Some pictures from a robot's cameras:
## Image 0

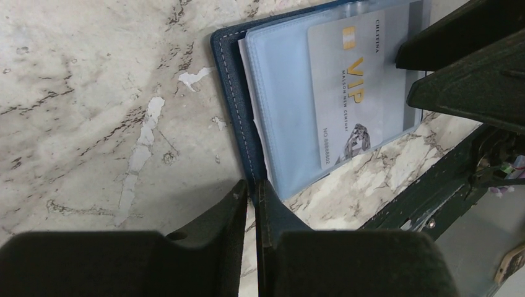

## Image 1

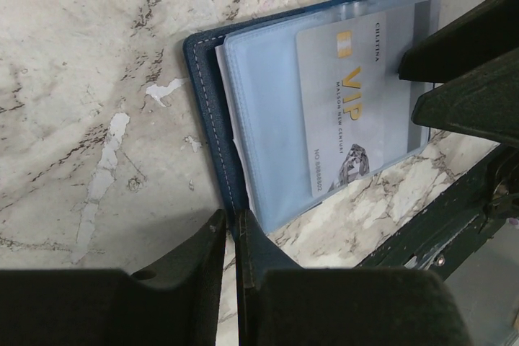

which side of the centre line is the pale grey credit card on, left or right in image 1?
right
